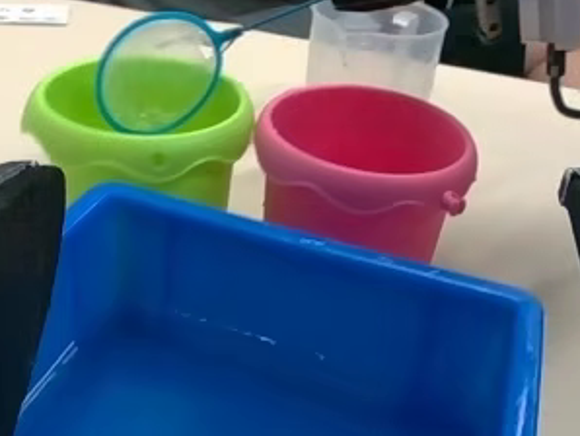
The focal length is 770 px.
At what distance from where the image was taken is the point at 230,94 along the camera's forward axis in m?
0.400

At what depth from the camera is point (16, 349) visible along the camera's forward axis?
3.07 inches

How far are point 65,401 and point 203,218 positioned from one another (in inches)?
3.60

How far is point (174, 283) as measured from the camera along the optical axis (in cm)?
33.9

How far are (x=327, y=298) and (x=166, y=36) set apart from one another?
17.3 centimetres

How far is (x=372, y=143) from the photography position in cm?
41.5

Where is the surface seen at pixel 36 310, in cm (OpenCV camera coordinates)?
(-2.8, 1.0, 8.5)

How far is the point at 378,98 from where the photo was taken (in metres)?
0.403

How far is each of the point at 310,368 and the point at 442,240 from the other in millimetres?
150

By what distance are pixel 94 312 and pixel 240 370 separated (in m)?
0.069

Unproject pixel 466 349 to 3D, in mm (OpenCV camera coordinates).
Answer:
(68, 50, 303)

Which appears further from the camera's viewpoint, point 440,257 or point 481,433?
point 440,257

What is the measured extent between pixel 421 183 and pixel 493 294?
68 mm

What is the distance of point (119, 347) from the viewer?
347 mm

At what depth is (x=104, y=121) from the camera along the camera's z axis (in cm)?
40.1

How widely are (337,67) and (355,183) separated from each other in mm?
173

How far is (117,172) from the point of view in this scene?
0.348m

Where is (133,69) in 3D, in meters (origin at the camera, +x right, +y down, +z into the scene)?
(-0.084, -0.079, 0.402)

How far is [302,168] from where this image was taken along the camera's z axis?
345 mm
